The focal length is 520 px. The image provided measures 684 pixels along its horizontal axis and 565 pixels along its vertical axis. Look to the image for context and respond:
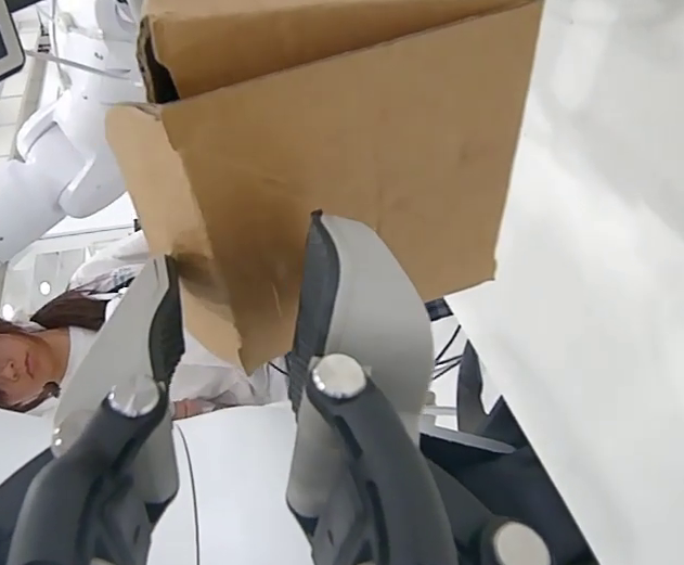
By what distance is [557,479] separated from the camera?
302 millimetres

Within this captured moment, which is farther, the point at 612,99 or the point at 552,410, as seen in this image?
the point at 552,410

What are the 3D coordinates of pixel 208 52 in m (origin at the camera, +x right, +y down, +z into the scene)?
(-0.028, -0.048, 0.103)

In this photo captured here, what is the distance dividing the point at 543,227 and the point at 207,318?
18.8 centimetres

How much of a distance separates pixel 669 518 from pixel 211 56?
24.7 cm

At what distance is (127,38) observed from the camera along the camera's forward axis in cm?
32.0

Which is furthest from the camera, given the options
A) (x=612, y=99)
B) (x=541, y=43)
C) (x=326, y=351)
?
(x=541, y=43)

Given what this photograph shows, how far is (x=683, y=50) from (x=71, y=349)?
97.6 centimetres

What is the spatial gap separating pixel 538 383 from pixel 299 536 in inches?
8.60

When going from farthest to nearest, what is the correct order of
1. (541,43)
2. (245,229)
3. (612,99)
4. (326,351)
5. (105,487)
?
(541,43) → (612,99) → (245,229) → (326,351) → (105,487)

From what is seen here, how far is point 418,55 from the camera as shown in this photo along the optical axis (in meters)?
0.117

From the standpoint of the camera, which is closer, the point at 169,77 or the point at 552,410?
the point at 169,77

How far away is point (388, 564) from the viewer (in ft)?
0.209

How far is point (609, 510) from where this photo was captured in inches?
10.41

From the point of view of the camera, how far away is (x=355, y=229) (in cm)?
11.1

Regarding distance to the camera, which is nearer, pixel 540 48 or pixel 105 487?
pixel 105 487

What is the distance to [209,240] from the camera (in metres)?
0.122

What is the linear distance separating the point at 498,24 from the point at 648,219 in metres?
0.122

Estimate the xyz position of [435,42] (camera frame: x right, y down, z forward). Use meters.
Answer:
(0.020, -0.053, 0.117)

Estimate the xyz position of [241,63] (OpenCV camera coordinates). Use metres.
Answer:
(-0.022, -0.047, 0.107)

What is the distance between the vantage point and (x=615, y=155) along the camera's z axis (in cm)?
21.7

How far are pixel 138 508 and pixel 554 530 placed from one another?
71.3 centimetres

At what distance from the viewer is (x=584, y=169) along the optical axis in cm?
23.5
